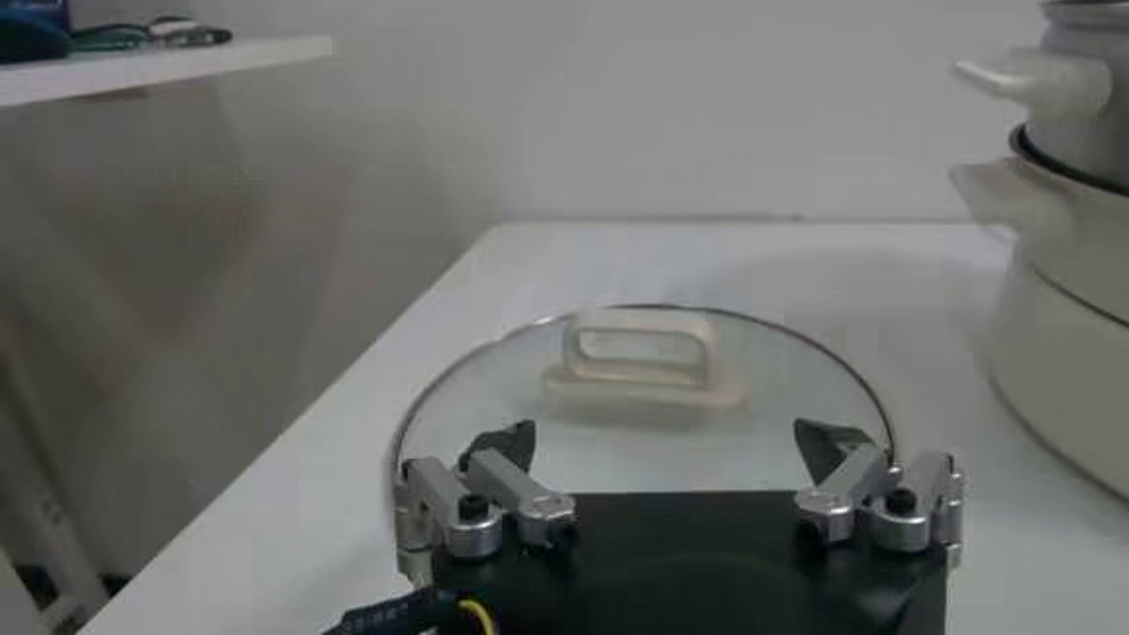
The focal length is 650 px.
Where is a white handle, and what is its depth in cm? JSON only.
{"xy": [1055, 83], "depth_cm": 27.8}
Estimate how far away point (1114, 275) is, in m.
0.281
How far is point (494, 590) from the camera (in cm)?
13.5
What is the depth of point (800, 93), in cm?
63.9
